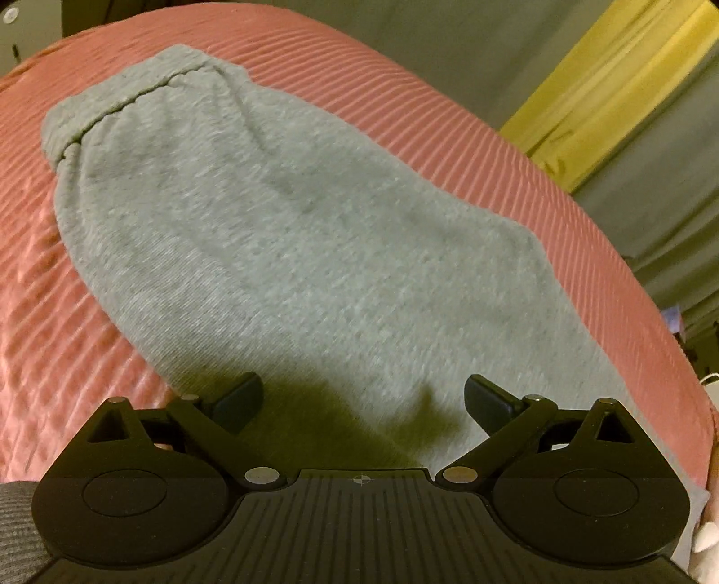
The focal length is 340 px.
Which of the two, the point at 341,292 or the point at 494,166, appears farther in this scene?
the point at 494,166

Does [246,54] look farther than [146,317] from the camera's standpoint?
Yes

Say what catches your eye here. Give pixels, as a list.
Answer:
- pink ribbed blanket (516, 148)
- yellow curtain (619, 76)

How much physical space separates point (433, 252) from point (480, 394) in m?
0.13

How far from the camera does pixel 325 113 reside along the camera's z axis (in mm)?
198

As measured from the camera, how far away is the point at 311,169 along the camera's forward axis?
0.19 m

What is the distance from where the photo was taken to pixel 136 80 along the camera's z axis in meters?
0.15

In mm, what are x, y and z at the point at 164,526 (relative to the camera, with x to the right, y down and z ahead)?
(-35, 40, 41)

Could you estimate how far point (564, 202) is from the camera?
1.460ft

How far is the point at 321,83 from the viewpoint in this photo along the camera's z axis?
12.41 inches

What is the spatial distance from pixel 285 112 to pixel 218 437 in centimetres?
19.0

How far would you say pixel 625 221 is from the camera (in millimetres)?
843

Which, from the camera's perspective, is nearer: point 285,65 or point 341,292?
point 341,292

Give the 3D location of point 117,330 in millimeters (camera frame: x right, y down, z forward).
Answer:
(-124, 16, 139)

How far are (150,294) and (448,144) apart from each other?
0.35 meters

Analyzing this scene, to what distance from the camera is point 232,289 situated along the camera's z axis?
6.17 inches

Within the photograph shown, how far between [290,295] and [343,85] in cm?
28.3

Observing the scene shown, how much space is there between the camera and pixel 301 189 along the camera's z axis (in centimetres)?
19.8
